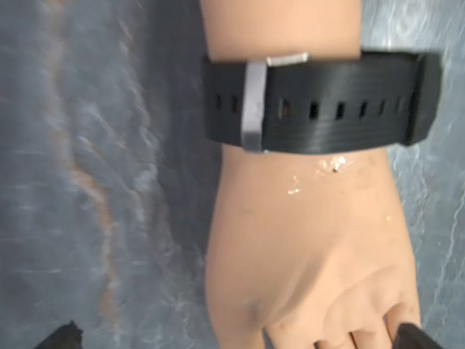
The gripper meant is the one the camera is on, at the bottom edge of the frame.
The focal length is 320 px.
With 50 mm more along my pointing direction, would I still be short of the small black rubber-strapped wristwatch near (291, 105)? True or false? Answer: False.
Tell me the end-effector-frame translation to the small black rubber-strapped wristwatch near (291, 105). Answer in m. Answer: 0.016 m right, 0.062 m up and 0.022 m forward.
